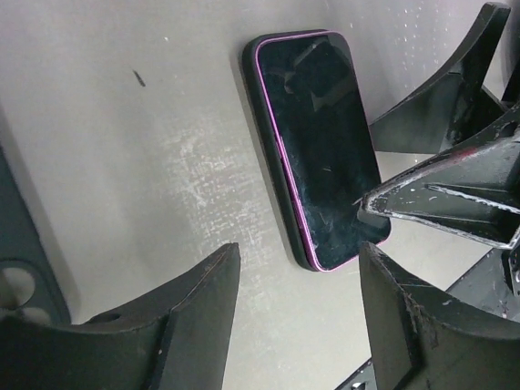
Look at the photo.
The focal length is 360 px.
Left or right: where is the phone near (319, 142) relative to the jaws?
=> Right, as far as I can tell.
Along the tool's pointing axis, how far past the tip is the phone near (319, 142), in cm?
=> About 9.6 centimetres.
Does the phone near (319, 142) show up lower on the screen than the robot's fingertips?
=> No.
